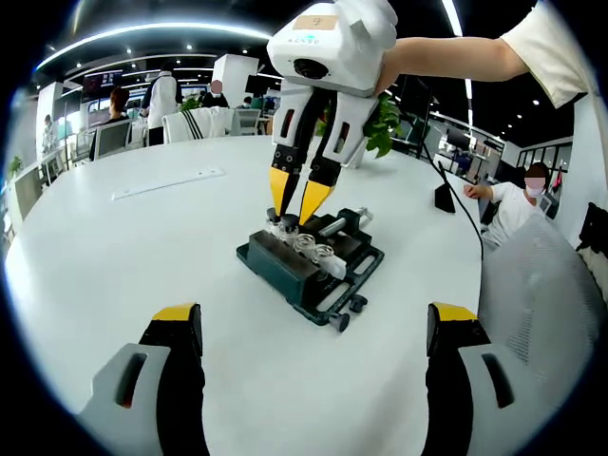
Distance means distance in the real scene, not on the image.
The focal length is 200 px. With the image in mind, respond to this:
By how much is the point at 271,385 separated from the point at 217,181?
415 mm

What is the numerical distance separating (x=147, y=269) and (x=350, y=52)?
27.3 centimetres

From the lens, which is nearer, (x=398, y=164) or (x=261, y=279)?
(x=261, y=279)

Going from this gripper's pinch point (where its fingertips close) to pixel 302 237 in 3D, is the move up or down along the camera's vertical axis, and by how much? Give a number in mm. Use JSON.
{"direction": "up", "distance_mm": 44}

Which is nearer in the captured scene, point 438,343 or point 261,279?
point 438,343

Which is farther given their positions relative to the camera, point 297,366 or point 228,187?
point 228,187

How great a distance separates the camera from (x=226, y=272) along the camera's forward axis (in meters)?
0.202

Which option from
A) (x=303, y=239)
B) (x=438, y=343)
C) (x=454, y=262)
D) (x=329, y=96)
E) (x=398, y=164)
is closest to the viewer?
(x=438, y=343)

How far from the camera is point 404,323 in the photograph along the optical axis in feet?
0.570

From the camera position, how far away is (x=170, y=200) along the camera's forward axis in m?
0.313

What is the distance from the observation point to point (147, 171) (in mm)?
416

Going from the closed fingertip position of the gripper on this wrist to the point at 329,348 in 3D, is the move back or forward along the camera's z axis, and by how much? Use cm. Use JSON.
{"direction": "forward", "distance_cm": 3.0}

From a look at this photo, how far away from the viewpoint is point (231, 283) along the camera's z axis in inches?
7.48

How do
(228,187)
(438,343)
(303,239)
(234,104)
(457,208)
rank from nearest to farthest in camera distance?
(438,343) < (303,239) < (228,187) < (457,208) < (234,104)

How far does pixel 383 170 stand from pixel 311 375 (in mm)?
805

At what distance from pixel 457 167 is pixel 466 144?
0.630 metres

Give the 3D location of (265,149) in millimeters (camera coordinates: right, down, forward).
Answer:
(-183, -291, 759)

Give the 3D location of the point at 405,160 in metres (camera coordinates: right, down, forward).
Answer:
(0.654, -0.433, 1.250)

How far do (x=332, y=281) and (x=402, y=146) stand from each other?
1.893 m

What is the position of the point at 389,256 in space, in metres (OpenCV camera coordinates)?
(0.113, 0.051, 0.275)

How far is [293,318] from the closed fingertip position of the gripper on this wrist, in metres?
0.064

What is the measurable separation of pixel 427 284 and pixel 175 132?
1.098m

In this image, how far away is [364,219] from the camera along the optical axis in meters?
0.365

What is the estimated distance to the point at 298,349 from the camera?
5.56 inches

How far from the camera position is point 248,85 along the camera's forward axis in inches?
107.29

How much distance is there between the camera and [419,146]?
5.158 feet

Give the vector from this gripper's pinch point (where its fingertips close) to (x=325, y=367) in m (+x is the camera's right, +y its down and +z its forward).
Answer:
(0.008, 0.056, 0.014)
